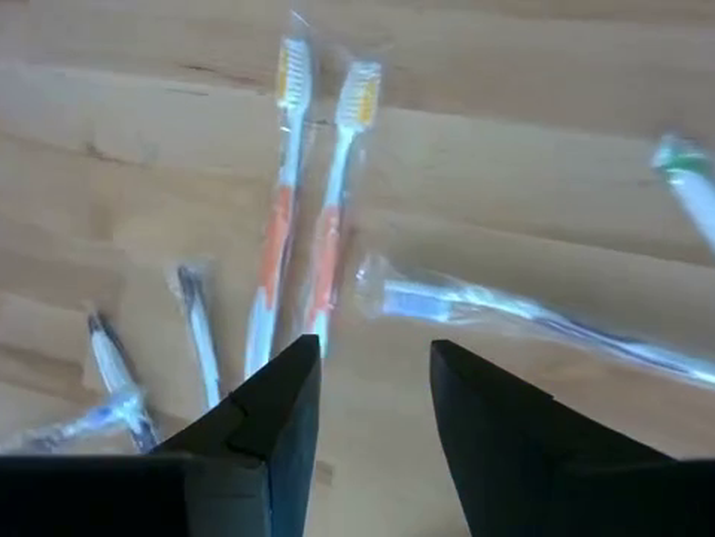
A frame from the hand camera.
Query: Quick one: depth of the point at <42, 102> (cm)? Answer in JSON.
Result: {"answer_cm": 26.2}
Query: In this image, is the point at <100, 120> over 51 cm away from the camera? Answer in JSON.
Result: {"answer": false}
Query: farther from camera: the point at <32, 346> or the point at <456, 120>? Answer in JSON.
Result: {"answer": "point at <32, 346>"}
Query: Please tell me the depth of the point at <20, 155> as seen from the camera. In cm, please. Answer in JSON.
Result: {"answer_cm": 26.8}
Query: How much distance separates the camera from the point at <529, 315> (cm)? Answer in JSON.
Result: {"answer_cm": 21.8}
